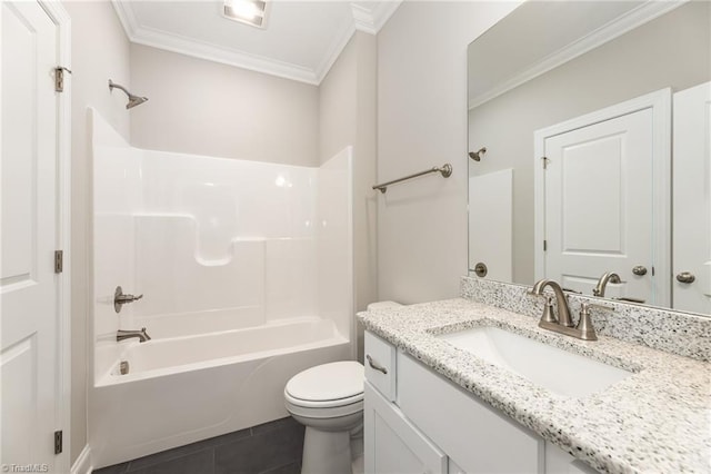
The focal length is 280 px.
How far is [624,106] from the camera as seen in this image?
792 mm

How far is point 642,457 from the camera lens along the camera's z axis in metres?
0.35

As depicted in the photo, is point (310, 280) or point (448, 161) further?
point (310, 280)

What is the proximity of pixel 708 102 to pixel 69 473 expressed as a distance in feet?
8.27

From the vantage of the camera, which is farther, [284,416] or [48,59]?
[284,416]

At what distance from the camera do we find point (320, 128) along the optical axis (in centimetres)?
269

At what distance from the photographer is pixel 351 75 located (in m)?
2.04

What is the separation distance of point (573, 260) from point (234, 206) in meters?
2.31

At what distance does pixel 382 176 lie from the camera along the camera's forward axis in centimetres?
196

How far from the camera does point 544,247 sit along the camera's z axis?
3.27 ft

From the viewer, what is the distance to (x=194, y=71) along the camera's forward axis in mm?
2301

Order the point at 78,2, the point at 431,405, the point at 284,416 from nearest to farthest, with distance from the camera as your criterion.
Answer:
the point at 431,405, the point at 78,2, the point at 284,416

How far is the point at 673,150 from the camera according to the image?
2.30 feet

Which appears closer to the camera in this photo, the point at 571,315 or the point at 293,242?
the point at 571,315

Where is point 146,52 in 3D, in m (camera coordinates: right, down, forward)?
(-1.59, -1.40, 2.16)

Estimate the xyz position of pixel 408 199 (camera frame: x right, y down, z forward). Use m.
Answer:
(0.32, -0.22, 1.71)

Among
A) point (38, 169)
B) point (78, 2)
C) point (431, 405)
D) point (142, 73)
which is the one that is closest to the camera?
point (431, 405)

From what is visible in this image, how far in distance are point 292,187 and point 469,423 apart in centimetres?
234

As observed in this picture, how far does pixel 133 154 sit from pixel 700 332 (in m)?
2.93

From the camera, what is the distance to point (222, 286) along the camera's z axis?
2334 millimetres

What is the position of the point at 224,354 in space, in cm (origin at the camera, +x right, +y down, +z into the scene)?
(-102, 92, 223)

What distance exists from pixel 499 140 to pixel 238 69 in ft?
7.49

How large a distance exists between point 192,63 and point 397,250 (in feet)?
7.28
